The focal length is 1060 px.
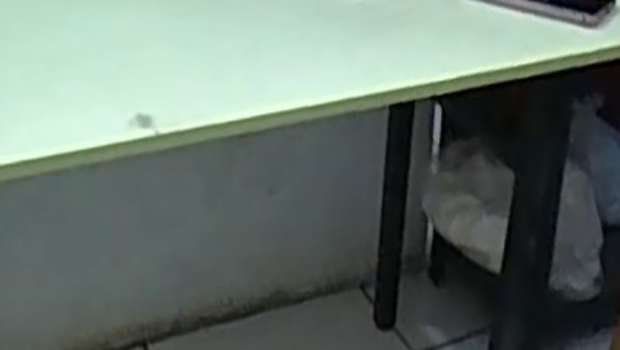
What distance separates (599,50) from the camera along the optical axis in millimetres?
1161

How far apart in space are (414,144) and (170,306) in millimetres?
559

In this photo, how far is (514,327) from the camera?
1884mm

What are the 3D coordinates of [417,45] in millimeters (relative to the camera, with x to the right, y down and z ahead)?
(131, -158, 1286)

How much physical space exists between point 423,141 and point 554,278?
13.64 inches

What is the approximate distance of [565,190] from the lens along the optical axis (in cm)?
186.6

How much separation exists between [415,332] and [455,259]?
159 millimetres

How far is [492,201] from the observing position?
1824 millimetres

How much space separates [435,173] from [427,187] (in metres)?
0.036

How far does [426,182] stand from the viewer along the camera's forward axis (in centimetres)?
193.8

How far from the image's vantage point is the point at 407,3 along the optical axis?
126.3 cm

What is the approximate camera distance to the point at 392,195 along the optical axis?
1905 mm

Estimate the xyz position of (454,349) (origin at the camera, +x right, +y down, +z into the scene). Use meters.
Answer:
(0.269, 0.324, 1.980)

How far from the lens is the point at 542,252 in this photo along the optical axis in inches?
73.84

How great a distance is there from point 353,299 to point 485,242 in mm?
336

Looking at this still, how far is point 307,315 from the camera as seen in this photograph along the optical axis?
2.005m

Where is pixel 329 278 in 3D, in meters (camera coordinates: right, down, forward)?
(0.041, 0.213, 2.213)
